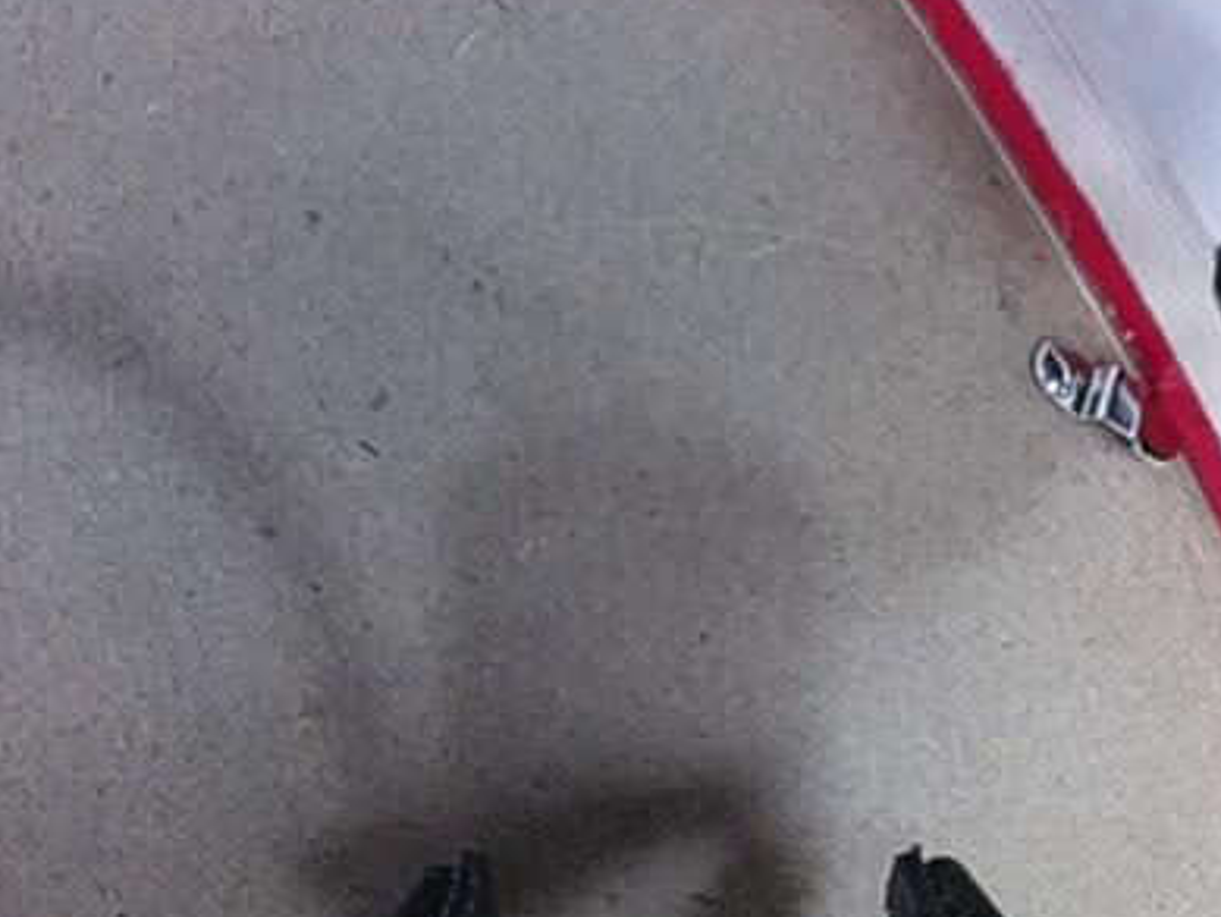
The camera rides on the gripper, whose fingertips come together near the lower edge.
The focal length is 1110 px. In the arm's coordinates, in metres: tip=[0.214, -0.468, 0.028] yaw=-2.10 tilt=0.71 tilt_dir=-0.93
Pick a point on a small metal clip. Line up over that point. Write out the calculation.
Small metal clip: at (1097, 394)
Where the gripper would land: (657, 883)
Gap right in the picture ≈ 0.058 m
Gap up in the picture ≈ 0.052 m
Picture right, in the arm's axes = (cos(yaw), sin(yaw)) = (cos(-2.10), sin(-2.10)) = (-0.505, -0.863)
Picture up, in the arm's axes = (-sin(yaw), cos(yaw)) = (0.863, -0.505)
Move = gap right * picture right + gap up * picture up = 0.058 * (-0.505, -0.863) + 0.052 * (0.863, -0.505) = (0.016, -0.076) m
Goal = tip + move = (0.214, -0.468) + (0.016, -0.076) = (0.230, -0.544) m
Distance to move = sqrt(0.016^2 + (-0.076)^2) = 0.078 m
Lined up to begin with (within 0.02 m)? 0.078 >= 0.02, so no
